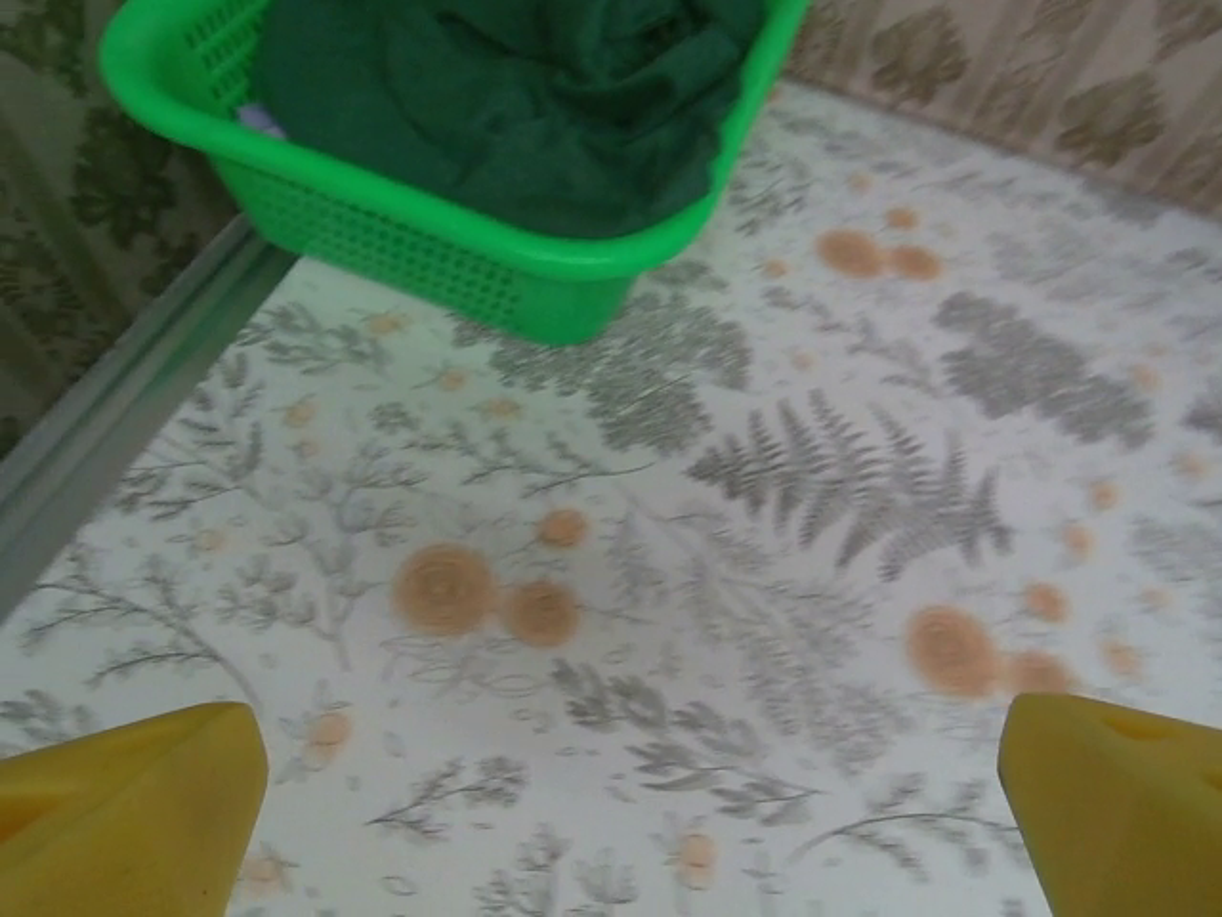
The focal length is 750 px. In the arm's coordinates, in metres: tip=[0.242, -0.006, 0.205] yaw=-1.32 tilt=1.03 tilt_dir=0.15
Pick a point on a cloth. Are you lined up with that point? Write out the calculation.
Cloth: pixel (558, 115)
Spot straight below the gripper: (540, 860)
Offset right in the image ≈ -0.011 m (measured in the arm's xy plane; from this camera angle, the point appears right of the landing spot)
Offset up in the image ≈ 0.303 m
Image right, in the arm's axes = (cos(yaw), sin(yaw)) = (cos(-1.32), sin(-1.32)) = (0.248, -0.969)
Image up, in the arm's axes = (-sin(yaw), cos(yaw)) = (0.969, 0.248)
Move = offset right × image right + offset up × image up = -0.011 × (0.248, -0.969) + 0.303 × (0.969, 0.248) = (0.291, 0.086) m
Goal = tip + move = (0.242, -0.006) + (0.291, 0.086) = (0.533, 0.080) m
Distance to move = √(0.291² + 0.086²) = 0.303 m
Lined up (within 0.02 m)? 0.303 ≥ 0.02, so no
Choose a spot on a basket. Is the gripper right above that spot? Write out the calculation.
Basket: pixel (176, 56)
Spot straight below the gripper: (540, 860)
Offset right in the image ≈ -0.177 m
Offset up in the image ≈ 0.299 m
Image right, in the arm's axes = (cos(yaw), sin(yaw)) = (cos(-1.32), sin(-1.32)) = (0.248, -0.969)
Image up, in the arm's axes = (-sin(yaw), cos(yaw)) = (0.969, 0.248)
Move = offset right × image right + offset up × image up = -0.177 × (0.248, -0.969) + 0.299 × (0.969, 0.248) = (0.246, 0.246) m
Goal = tip + move = (0.242, -0.006) + (0.246, 0.246) = (0.488, 0.240) m
Distance to move = √(0.246² + 0.246²) = 0.348 m
Lined up (within 0.02 m)? 0.348 ≥ 0.02, so no
